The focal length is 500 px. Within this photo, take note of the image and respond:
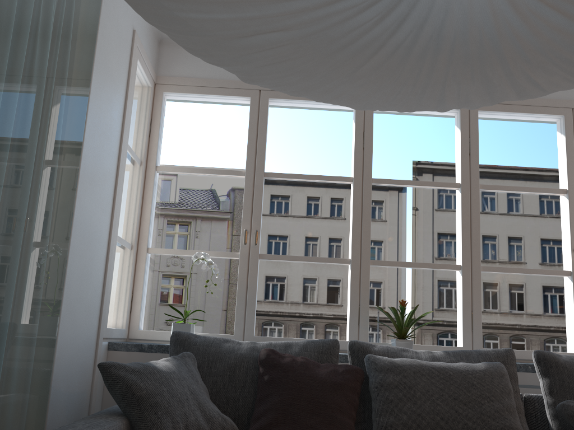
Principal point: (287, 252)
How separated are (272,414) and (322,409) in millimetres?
206

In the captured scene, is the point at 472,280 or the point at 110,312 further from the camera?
the point at 110,312

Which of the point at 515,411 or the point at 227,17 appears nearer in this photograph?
the point at 227,17

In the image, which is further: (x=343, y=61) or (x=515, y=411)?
(x=515, y=411)

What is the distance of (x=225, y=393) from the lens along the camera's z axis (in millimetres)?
2193

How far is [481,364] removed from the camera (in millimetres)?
2275

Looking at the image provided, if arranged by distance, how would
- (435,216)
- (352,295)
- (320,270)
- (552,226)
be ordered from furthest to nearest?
(320,270) > (435,216) > (552,226) > (352,295)

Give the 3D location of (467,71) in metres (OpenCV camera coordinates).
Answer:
(0.38, -0.39, 1.06)

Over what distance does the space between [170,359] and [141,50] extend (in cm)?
184

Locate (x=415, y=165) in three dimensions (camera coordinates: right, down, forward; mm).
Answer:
(14016, -9467, 54007)

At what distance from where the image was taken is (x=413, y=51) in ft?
3.29

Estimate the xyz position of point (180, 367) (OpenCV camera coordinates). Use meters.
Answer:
(-0.45, 0.49, 2.11)

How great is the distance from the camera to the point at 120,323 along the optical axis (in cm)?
1807

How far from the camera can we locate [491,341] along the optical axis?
48423mm

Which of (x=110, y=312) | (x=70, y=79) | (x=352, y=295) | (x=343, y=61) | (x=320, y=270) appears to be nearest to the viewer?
(x=343, y=61)

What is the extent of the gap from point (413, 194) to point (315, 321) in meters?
18.2

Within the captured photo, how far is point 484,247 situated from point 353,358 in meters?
51.8

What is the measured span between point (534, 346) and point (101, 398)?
50.8 meters

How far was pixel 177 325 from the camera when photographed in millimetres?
2731

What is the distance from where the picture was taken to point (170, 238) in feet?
201

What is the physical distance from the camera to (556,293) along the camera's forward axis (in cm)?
4650

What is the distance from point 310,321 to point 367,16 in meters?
57.7

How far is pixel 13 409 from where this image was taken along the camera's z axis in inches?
67.1
